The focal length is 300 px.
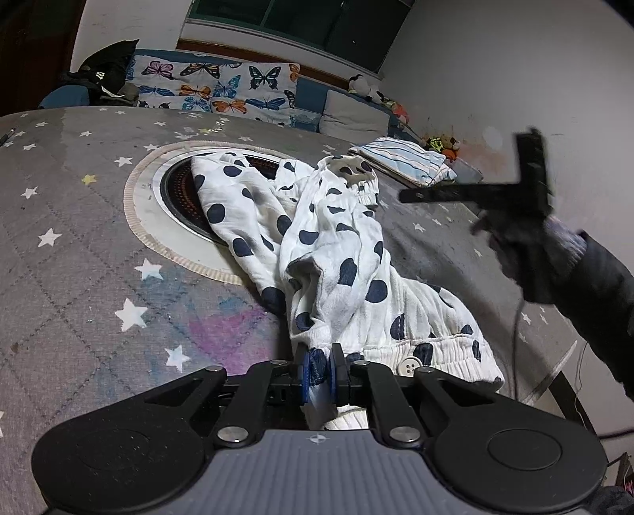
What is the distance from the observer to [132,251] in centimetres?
20.7

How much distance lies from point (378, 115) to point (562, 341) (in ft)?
7.19

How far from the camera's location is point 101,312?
158 mm

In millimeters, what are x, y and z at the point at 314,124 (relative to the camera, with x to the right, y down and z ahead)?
(-41, -1146, 2018)

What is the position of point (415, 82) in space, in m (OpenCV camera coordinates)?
(0.887, -1.819, 2.230)

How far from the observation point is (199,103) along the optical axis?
4.737 ft

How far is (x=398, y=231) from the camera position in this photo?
416 mm

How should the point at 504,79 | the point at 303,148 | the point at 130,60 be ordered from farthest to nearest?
1. the point at 504,79
2. the point at 130,60
3. the point at 303,148

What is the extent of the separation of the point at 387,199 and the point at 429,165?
21.4 cm

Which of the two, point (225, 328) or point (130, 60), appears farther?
point (130, 60)

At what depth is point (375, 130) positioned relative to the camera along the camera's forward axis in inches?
83.15

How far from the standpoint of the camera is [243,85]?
1557 mm

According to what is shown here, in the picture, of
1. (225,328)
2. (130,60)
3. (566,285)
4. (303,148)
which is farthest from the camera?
(130,60)

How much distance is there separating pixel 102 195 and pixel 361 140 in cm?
213.0

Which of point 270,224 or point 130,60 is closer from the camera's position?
point 270,224

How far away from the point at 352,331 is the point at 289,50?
9.205 feet

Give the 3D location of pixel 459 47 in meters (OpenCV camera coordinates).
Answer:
(1.183, -1.947, 1.735)

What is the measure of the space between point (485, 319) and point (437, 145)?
84.22 inches

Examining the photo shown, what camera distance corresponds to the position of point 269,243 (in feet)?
0.82

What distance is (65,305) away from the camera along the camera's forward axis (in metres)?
0.15

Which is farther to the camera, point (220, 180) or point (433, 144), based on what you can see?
point (433, 144)

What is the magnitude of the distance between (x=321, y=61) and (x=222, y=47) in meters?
0.97

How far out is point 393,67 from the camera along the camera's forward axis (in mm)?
2422
